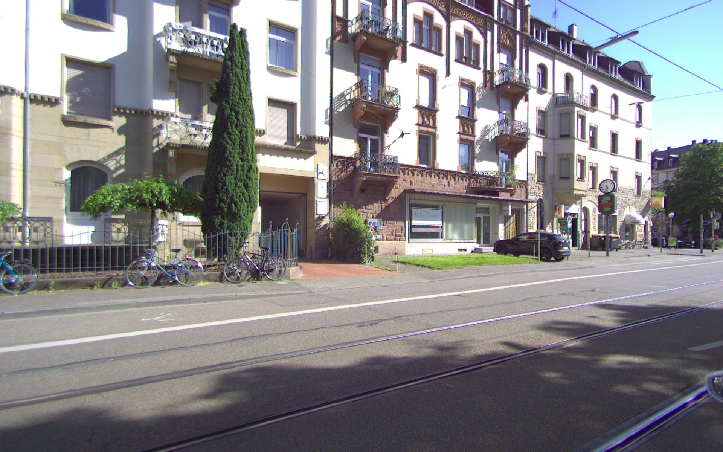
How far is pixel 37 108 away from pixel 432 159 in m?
18.4

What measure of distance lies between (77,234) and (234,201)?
740 centimetres

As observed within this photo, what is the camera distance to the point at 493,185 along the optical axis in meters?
24.4

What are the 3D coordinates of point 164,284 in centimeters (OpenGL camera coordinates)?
(-507, -137, -942)

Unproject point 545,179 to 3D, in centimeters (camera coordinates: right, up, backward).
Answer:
(1425, 375, -2909)

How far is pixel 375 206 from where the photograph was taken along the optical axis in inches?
806

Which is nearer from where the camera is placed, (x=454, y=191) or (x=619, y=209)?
(x=454, y=191)

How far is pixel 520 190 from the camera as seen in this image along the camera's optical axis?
89.8 ft

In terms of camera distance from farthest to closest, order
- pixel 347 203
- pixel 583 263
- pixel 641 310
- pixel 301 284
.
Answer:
pixel 583 263 > pixel 347 203 > pixel 301 284 > pixel 641 310

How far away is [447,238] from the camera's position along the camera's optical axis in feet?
76.9

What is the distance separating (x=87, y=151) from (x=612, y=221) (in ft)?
132

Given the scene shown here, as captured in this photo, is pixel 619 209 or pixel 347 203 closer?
pixel 347 203

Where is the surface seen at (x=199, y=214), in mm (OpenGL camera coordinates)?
(-4883, 410, -10957)

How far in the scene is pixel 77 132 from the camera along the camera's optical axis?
531 inches

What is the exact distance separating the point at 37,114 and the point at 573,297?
57.7 ft

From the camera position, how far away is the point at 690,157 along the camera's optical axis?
4857 cm

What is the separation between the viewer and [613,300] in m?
8.12

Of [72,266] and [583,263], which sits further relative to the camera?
[583,263]

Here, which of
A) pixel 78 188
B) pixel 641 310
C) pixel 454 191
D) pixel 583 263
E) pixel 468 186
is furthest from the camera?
pixel 468 186

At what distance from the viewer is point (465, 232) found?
2439 centimetres

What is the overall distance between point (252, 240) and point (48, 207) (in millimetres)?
7152

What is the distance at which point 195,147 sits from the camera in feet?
47.0

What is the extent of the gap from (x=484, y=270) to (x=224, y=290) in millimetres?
9661
